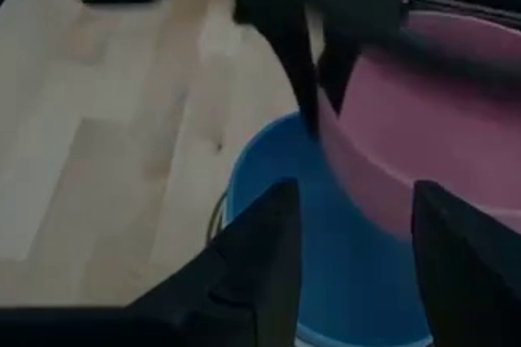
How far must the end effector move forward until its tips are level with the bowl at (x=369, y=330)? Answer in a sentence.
It's 4.1 inches.
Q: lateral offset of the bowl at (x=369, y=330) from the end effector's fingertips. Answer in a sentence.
It comes to 0.8 inches right.
